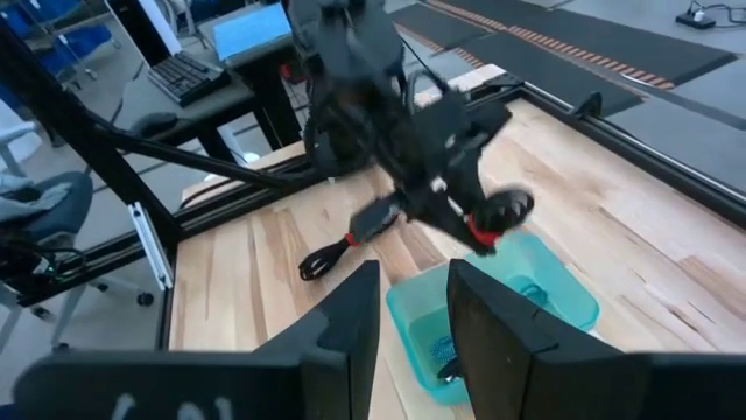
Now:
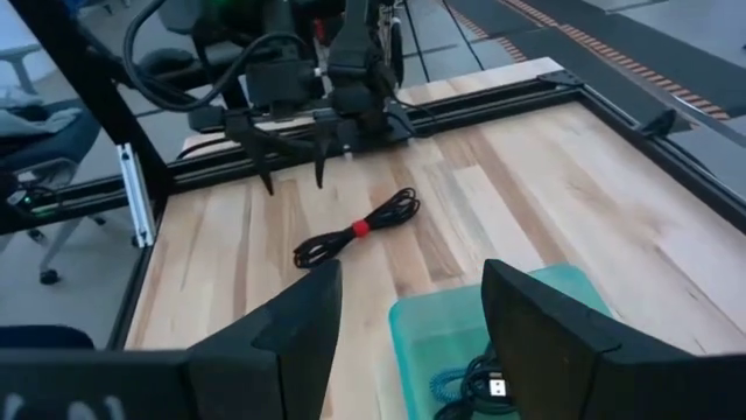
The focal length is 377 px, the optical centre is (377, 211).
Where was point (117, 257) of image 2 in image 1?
[125, 318]
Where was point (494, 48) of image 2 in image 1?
[452, 58]
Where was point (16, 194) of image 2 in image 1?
[41, 265]
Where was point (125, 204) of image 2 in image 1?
[140, 257]
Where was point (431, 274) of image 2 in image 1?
[418, 264]
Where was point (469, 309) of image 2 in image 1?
hidden
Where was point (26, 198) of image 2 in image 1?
[49, 268]
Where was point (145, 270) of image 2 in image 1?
[170, 310]
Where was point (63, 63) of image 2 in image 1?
[75, 143]
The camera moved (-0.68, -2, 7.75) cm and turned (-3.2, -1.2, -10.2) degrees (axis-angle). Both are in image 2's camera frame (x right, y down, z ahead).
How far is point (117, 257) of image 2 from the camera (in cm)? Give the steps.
Same point in image 1: (125, 318)
Lens distortion: small
Without the rotation = (125, 318) rotated by (3.2, 1.2, 10.2) degrees = (126, 250)
Disparity in x = 126 − 117 = 9 px, too small to triangulate
Depth ≈ 178.0 cm
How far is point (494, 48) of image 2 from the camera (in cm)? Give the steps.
Same point in image 1: (452, 58)
Lens distortion: small
Without the rotation = (452, 58) rotated by (3.2, 1.2, 10.2) degrees = (491, 49)
Disparity in x = 491 − 494 = -3 px, too small to triangulate
Depth ≈ 279.8 cm
